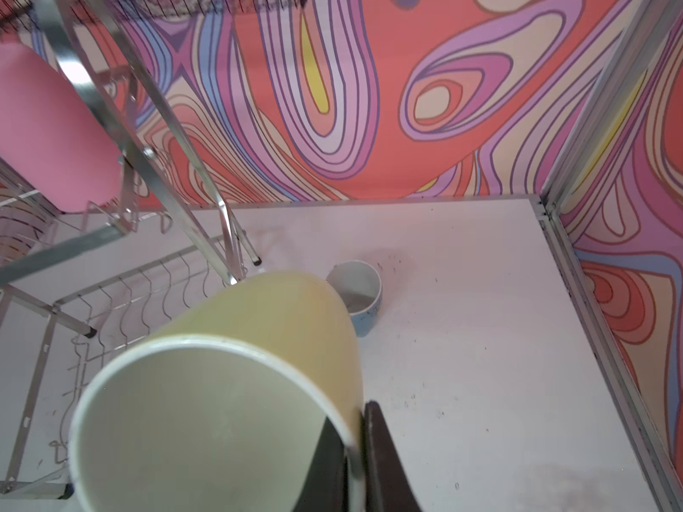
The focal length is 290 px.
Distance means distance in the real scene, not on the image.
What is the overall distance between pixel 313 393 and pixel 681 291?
0.49 metres

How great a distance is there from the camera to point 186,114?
1.831 ft

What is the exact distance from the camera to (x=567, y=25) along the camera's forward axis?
1.283 ft

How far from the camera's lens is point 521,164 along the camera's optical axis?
55.6 cm

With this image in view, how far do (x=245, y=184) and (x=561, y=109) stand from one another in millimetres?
630

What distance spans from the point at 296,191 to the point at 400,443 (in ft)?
1.66

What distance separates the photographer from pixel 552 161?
54.4cm

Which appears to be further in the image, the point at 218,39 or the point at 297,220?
the point at 297,220

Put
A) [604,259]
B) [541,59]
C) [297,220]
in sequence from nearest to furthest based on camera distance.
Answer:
[541,59]
[604,259]
[297,220]

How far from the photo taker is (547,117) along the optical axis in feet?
1.59

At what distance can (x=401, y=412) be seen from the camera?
38.6 cm

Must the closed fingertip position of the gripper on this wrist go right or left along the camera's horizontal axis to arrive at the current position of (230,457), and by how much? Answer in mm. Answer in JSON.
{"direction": "left", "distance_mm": 48}

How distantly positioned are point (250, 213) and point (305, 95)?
0.887ft

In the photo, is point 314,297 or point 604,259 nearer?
point 314,297

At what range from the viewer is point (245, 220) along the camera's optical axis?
25.47 inches

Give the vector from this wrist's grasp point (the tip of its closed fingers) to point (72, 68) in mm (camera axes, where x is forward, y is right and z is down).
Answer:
(80, -161, -155)

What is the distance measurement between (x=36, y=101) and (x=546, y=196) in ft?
2.46

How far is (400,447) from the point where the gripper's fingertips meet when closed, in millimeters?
332

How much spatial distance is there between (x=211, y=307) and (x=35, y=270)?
16.1cm

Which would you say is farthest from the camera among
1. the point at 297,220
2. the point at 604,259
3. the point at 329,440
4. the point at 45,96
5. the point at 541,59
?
the point at 297,220

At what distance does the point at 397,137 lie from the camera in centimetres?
54.5

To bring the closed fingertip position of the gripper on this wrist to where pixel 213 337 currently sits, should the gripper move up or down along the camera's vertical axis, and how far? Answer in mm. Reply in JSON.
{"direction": "up", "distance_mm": 31}

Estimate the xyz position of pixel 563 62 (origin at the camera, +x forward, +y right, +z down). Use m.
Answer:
(0.423, 0.338, -0.276)

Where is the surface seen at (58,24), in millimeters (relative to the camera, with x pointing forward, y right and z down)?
(170, -163, -126)

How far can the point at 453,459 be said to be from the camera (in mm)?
349

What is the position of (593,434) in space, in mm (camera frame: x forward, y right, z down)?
(342, 311, 205)

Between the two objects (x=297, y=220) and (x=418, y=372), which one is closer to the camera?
(x=418, y=372)
